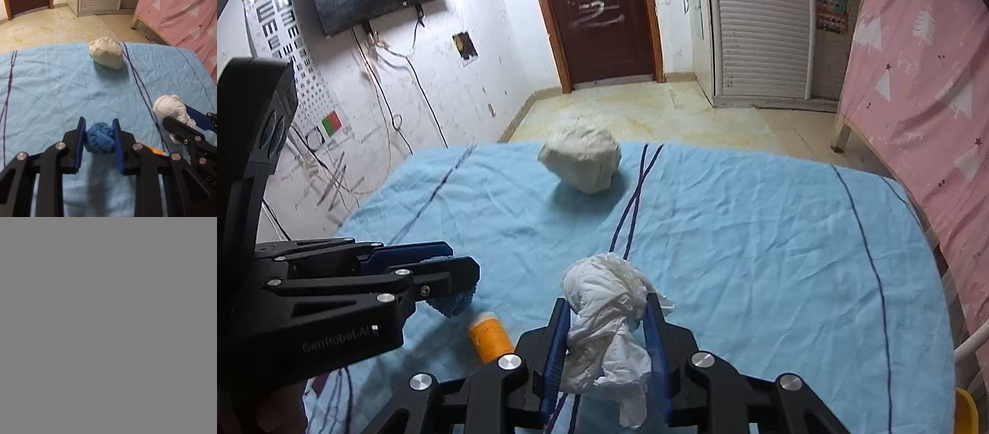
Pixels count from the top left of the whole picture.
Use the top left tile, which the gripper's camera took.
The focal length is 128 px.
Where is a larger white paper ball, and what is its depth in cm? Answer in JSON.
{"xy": [106, 53], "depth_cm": 16.8}
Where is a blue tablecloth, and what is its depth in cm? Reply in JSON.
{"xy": [34, 90], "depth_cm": 16.2}
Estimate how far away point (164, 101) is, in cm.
13.6
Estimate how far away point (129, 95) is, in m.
0.18
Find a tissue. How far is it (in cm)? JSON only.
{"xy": [171, 107], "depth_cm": 12.7}
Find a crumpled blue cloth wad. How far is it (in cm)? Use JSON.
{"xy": [100, 141], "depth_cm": 10.5}
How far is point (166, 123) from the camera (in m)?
0.13
